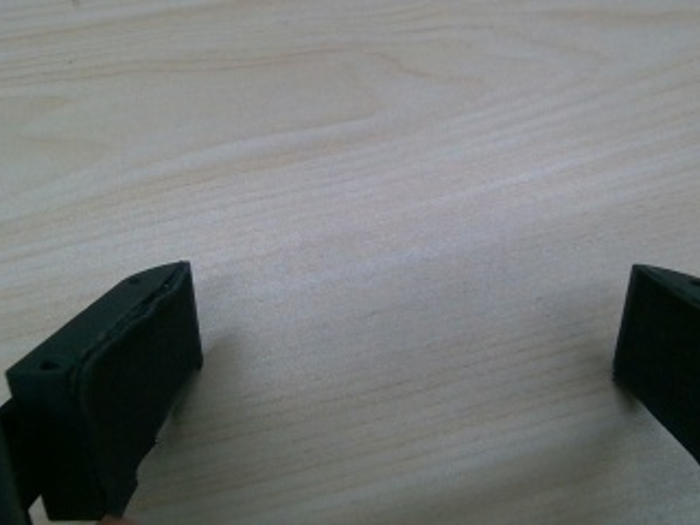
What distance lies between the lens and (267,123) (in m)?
0.13

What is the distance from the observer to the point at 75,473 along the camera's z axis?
0.06m

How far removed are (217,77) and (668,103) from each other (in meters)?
0.13

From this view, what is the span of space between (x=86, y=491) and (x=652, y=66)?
6.70 inches

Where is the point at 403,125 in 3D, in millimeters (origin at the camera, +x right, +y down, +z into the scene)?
(15, -38, 131)

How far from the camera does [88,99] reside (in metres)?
0.14

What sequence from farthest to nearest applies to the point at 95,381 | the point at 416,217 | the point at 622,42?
the point at 622,42, the point at 416,217, the point at 95,381

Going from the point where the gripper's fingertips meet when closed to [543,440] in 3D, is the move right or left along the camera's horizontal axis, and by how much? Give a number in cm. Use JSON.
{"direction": "right", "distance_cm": 2.6}

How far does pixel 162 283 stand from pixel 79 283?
46mm

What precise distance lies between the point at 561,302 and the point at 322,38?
106 millimetres

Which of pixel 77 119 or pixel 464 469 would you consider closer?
pixel 464 469

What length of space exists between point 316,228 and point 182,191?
37mm

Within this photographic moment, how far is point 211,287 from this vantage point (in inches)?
4.39

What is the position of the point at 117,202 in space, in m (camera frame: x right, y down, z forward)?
(-0.060, -0.015, 0.123)

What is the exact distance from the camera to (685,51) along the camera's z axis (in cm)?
14.0

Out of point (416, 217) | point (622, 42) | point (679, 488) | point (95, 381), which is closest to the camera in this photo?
point (95, 381)

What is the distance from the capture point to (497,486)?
9.0 centimetres

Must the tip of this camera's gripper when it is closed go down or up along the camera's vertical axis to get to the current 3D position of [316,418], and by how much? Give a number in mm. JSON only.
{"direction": "down", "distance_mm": 25}

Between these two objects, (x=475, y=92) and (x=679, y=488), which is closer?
(x=679, y=488)

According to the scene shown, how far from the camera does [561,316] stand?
10.5 cm

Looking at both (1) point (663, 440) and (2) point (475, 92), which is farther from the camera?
(2) point (475, 92)

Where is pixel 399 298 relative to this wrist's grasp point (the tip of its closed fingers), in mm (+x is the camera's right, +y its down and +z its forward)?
(-2, 1, -5)

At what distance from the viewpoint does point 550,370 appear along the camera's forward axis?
100 mm

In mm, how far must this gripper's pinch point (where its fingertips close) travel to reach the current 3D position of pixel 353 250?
16

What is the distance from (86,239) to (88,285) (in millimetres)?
13

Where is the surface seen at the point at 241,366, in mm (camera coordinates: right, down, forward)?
(-23, 22, 103)

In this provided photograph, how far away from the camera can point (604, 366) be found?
10.0cm
